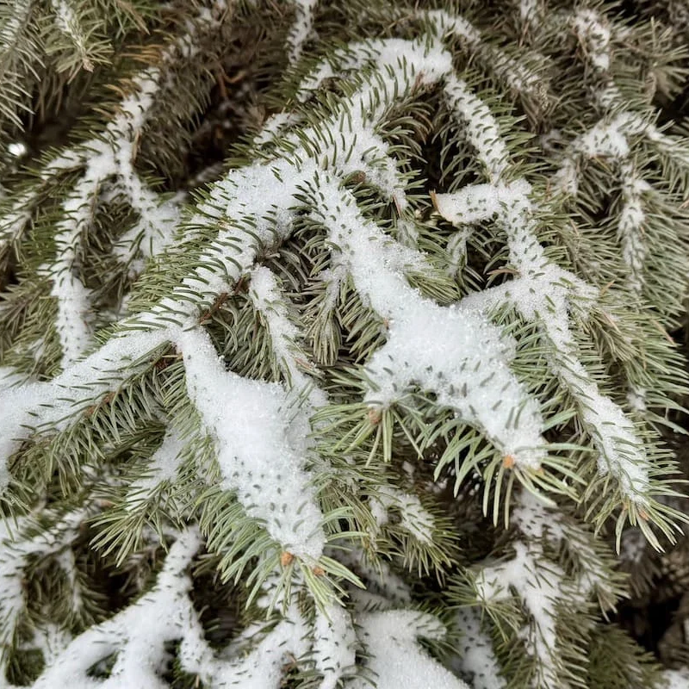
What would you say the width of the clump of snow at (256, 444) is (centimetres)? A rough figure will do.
4 centimetres
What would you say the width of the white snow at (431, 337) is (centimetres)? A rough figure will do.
5 centimetres
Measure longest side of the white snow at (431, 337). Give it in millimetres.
133 millimetres
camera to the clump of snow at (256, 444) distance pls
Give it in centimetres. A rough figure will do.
29 centimetres
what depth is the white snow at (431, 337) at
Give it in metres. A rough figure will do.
0.28 metres
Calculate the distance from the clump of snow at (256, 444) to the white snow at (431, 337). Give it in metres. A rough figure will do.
0.08 metres
